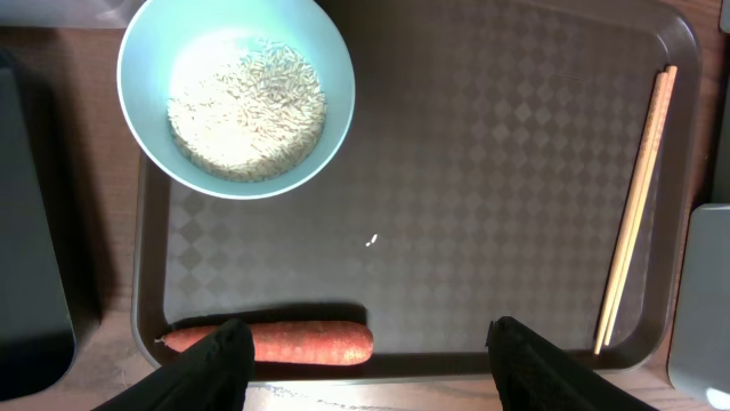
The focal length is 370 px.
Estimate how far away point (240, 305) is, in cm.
24.6
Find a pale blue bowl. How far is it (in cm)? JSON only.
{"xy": [171, 22], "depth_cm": 19.8}
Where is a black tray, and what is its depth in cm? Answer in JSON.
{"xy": [480, 169], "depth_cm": 27.8}
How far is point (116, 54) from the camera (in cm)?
22.2
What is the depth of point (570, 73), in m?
0.290
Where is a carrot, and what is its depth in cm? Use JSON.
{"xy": [325, 343], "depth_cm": 23.5}
